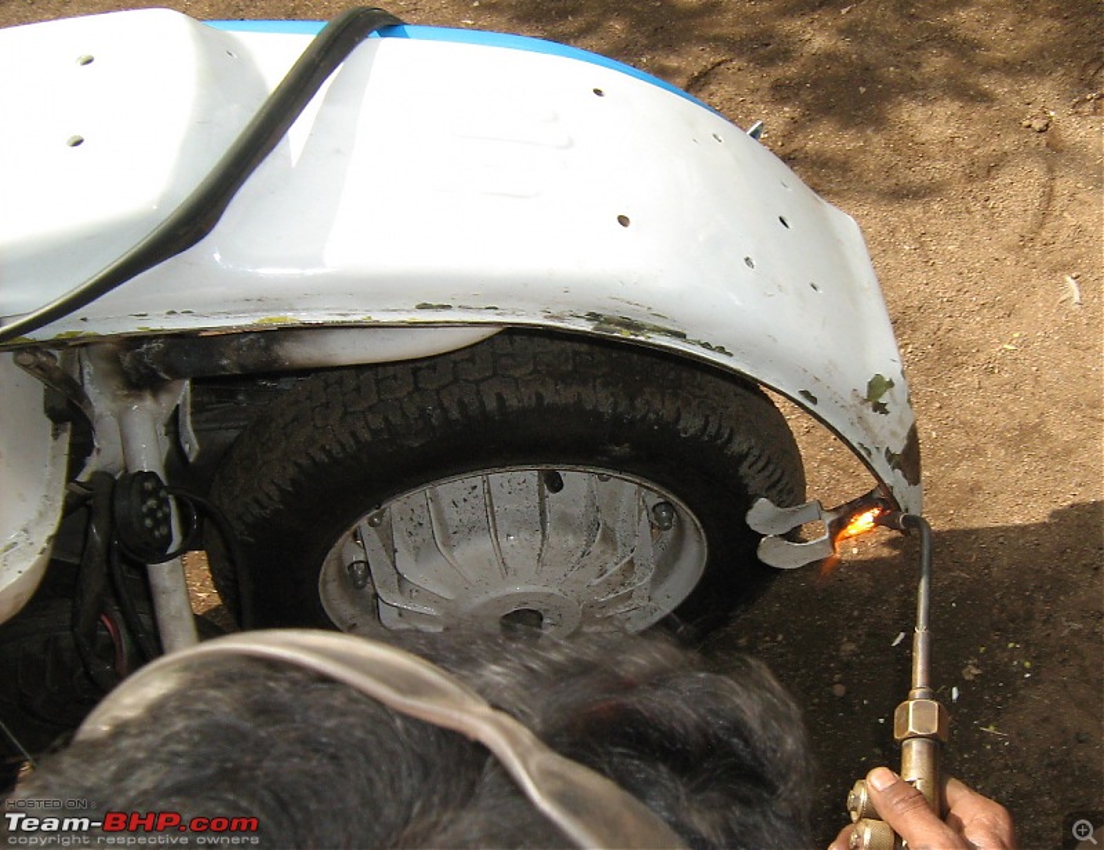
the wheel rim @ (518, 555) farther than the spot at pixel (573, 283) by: 0.8ft
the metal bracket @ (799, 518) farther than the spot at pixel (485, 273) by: 0.7ft
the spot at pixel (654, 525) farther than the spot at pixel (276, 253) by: 1.0ft
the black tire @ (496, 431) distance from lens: 4.0ft
